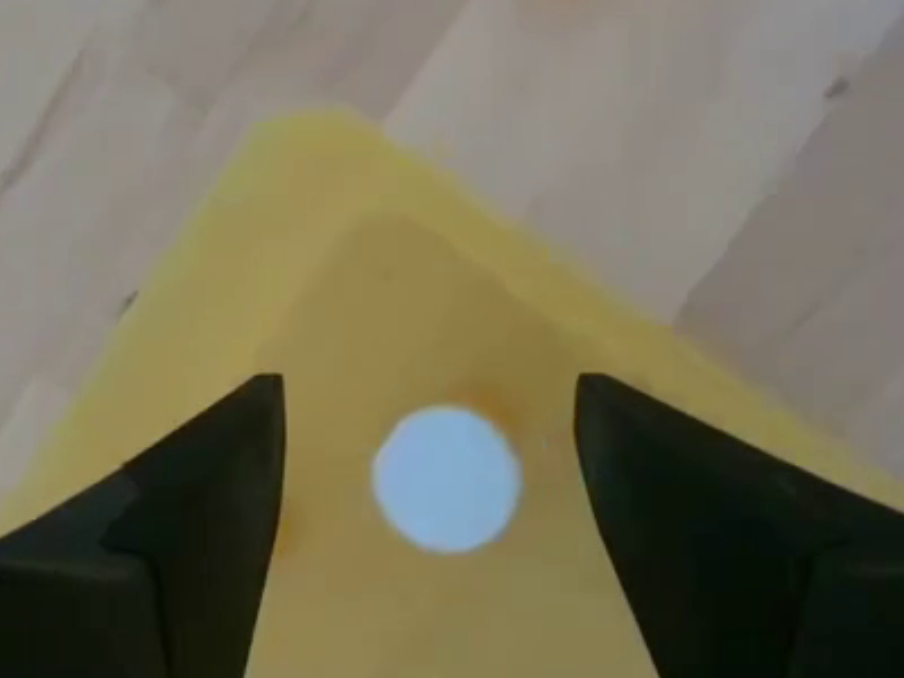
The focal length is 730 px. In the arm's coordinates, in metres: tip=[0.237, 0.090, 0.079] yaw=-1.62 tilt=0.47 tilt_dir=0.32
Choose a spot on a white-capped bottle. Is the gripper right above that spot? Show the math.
White-capped bottle: pixel (446, 477)
Going straight down, the gripper lands at: (448, 397)
Offset right in the picture ≈ -0.001 m
Offset up in the picture ≈ -0.014 m
Picture right, in the arm's axes = (cos(yaw), sin(yaw)) = (cos(-1.62), sin(-1.62)) = (-0.049, -0.999)
Picture up, in the arm's axes = (-sin(yaw), cos(yaw)) = (0.999, -0.049)
Move = offset right × picture right + offset up × picture up = -0.001 × (-0.049, -0.999) + (-0.014) × (0.999, -0.049) = (-0.014, 0.002) m
New position = tip + move = (0.237, 0.090) + (-0.014, 0.002) = (0.223, 0.092) m
Distance to move = √((-0.014)² + 0.002²) = 0.014 m
Lined up (within 0.02 m)? 0.014 < 0.02, so yes
